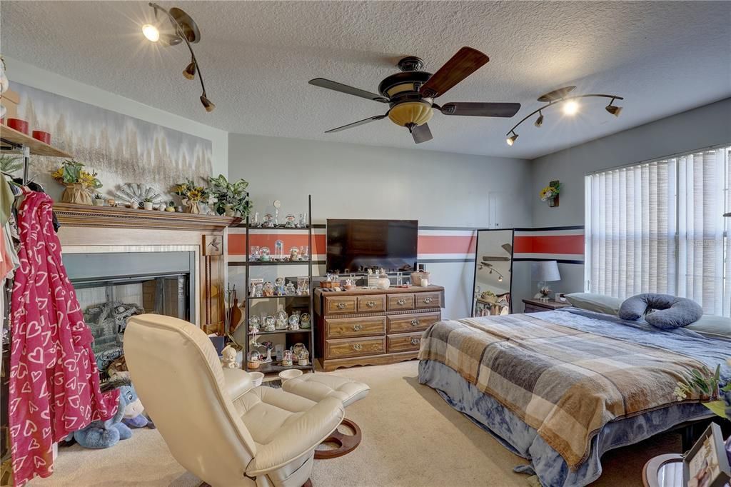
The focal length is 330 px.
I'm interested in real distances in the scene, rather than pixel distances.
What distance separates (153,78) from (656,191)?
193 inches

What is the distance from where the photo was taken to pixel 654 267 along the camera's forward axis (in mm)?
3529

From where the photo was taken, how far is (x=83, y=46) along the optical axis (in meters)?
2.13

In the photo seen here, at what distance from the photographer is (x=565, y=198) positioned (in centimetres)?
463

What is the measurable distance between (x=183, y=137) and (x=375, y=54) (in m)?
2.24

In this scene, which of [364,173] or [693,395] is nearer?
[693,395]

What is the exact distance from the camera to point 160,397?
1.39 metres

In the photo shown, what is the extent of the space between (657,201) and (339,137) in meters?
3.58

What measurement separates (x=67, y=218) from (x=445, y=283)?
416cm

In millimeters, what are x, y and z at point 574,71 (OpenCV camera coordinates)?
(1549, -1279, 2443)

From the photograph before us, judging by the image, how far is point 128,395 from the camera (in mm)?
2432

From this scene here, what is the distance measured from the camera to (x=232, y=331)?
12.3 ft

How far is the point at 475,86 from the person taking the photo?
105 inches

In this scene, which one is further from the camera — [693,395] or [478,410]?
[478,410]

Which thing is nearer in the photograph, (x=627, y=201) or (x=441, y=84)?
(x=441, y=84)

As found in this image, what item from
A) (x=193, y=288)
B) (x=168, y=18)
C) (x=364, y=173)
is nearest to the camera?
(x=168, y=18)

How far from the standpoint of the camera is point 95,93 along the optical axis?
2.72 m

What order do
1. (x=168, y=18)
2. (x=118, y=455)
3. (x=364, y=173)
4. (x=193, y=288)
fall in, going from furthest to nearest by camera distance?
1. (x=364, y=173)
2. (x=193, y=288)
3. (x=118, y=455)
4. (x=168, y=18)

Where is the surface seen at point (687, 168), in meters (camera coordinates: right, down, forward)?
(3.20, -0.75, 3.28)

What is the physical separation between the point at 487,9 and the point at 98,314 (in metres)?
3.76

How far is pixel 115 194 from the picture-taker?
286cm

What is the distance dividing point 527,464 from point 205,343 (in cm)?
199

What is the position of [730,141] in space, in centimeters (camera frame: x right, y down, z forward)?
(327, -92, 295)
